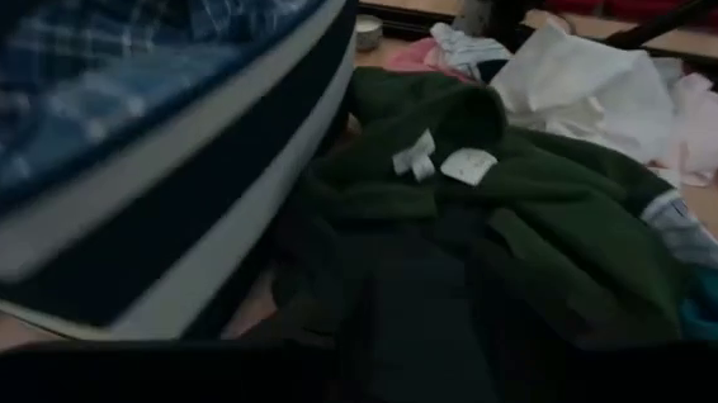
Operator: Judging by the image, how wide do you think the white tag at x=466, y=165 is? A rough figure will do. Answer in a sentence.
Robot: The width of the white tag at x=466, y=165 is 3 centimeters.
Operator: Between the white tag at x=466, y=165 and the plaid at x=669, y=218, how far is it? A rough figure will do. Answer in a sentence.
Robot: The distance separating the plaid at x=669, y=218 and the white tag at x=466, y=165 is roughly 16 centimeters.
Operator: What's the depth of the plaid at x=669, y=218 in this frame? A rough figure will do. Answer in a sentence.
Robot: From the viewpoint of this photo, the plaid at x=669, y=218 is 30 centimeters away.
